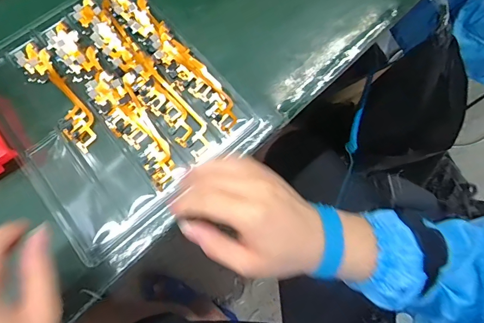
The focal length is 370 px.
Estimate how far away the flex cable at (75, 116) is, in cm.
40.2
